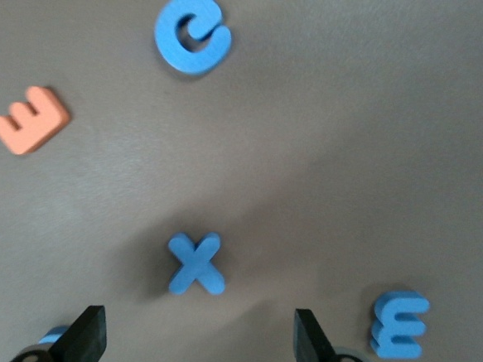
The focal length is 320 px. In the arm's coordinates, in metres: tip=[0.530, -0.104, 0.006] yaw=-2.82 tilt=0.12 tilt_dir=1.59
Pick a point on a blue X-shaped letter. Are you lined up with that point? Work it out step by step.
Blue X-shaped letter: at (195, 257)
Where the gripper would land: (202, 308)
Offset right in the image ~ -0.002 m
Offset up in the image ~ 0.033 m
Image right, in the arm's axes = (cos(yaw), sin(yaw)) = (cos(-2.82), sin(-2.82)) = (-0.949, -0.316)
Image up, in the arm's axes = (-sin(yaw), cos(yaw)) = (0.316, -0.949)
Move = offset right * image right + offset up * image up = -0.002 * (-0.949, -0.316) + 0.033 * (0.316, -0.949) = (0.012, -0.031) m
Target = tip + move = (0.530, -0.104) + (0.012, -0.031) = (0.542, -0.135) m
Distance to move = sqrt(0.012**2 + (-0.031)**2) = 0.033 m
Lined up (within 0.02 m)? 0.033 >= 0.02, so no
